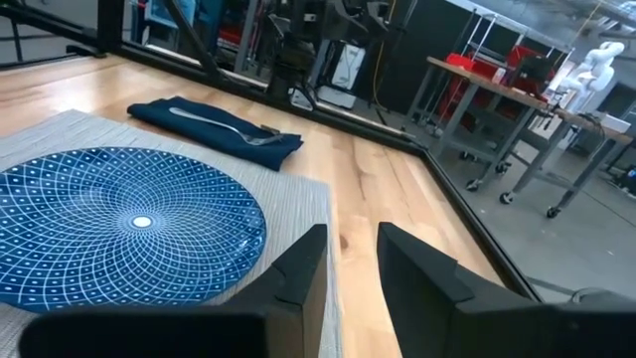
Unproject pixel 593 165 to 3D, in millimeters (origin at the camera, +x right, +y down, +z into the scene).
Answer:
(2659, -146, 3088)

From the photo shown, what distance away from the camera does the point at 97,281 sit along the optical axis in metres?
0.22

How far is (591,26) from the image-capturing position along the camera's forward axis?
11.916 feet

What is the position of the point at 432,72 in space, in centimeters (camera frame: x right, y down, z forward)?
(133.0, -126.9, 375.9)

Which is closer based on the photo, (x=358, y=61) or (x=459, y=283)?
(x=459, y=283)

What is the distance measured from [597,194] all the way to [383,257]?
19.414ft

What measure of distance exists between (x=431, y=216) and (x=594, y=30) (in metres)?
4.62

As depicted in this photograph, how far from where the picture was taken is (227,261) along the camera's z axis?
272mm

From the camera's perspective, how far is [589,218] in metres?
3.65

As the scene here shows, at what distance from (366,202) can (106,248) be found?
331 millimetres

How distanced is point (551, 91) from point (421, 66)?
1.45 metres

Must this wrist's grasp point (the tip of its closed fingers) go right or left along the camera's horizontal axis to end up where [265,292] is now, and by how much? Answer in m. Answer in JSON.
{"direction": "left", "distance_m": 0.021}

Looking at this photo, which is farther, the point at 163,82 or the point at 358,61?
the point at 358,61

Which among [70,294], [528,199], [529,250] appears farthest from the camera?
[528,199]

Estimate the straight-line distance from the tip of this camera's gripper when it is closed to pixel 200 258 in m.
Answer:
0.20

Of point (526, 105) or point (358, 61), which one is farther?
point (358, 61)

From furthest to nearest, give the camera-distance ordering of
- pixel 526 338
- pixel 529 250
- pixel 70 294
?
pixel 529 250 → pixel 70 294 → pixel 526 338

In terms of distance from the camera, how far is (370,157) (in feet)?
2.15

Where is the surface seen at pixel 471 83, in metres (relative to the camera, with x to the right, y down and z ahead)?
(1.355, -0.867, 2.851)

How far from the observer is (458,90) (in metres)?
3.36

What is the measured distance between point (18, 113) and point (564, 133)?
3536 mm

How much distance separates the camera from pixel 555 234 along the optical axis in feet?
9.44

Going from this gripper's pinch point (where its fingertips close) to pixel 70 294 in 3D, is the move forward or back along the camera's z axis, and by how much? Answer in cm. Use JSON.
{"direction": "forward", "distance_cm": 9.2}

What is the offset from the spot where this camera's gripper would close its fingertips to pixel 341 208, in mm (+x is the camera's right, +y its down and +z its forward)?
(20, 19, 330)

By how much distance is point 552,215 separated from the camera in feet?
10.61

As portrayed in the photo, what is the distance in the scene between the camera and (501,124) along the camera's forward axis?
3234 mm

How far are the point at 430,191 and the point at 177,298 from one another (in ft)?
1.63
